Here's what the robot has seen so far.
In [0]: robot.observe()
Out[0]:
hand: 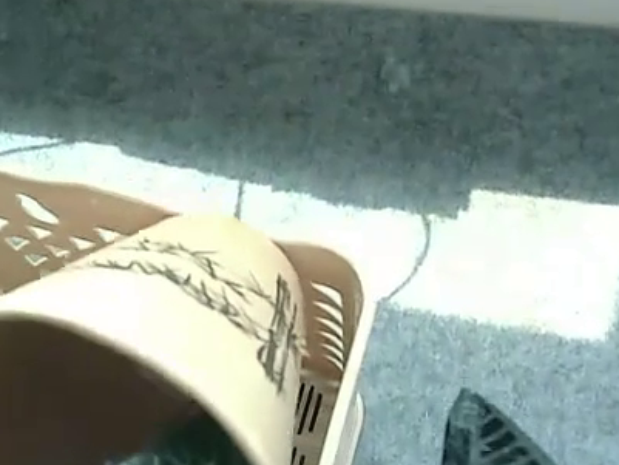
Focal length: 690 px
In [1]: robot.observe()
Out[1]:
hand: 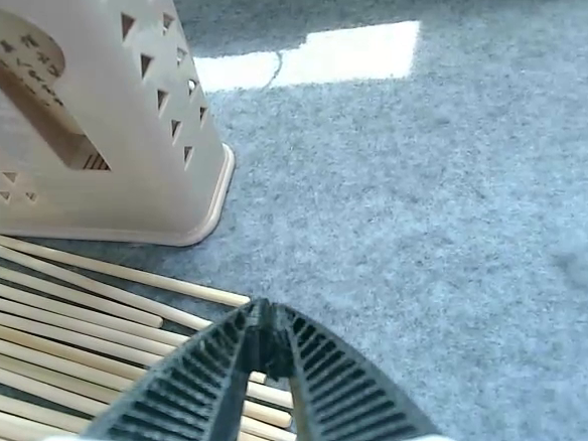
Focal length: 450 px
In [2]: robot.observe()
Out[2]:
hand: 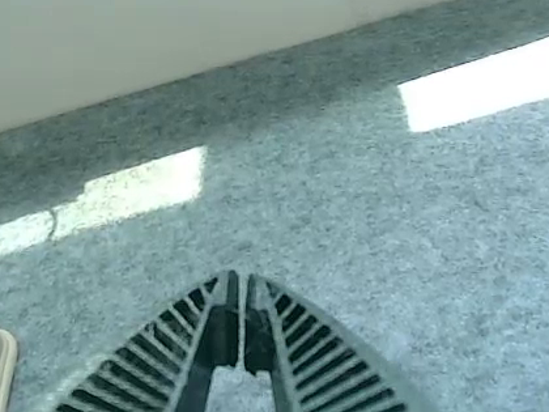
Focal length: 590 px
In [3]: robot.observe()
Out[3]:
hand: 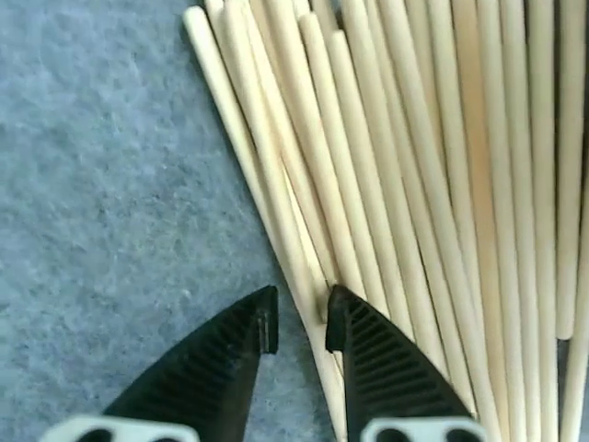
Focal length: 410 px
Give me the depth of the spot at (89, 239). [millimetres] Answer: 121mm.
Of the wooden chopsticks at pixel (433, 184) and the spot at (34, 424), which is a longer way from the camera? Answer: The spot at (34, 424).
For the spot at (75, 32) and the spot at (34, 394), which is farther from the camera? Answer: The spot at (34, 394).
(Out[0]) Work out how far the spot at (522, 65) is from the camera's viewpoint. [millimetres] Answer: 380mm.
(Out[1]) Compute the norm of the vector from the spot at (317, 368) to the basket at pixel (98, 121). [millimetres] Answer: 127mm.
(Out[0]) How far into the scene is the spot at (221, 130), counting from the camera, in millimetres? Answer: 375mm.
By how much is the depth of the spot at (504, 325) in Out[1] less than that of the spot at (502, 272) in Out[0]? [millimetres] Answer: 144mm.
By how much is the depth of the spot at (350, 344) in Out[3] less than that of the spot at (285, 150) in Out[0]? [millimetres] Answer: 270mm.
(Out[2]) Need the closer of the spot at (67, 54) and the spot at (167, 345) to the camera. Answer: The spot at (167, 345).
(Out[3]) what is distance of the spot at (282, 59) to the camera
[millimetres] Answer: 108mm.
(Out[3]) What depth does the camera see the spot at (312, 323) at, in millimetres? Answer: 129mm.
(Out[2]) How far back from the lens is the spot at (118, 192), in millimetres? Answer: 360mm.
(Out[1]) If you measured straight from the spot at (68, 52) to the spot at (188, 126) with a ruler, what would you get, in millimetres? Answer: 64mm.
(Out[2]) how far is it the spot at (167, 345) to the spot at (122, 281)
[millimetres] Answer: 200mm.
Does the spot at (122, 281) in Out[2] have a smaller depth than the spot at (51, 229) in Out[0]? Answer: No.
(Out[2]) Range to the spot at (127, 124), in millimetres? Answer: 423mm.
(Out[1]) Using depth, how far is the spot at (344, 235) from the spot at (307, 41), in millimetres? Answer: 168mm.
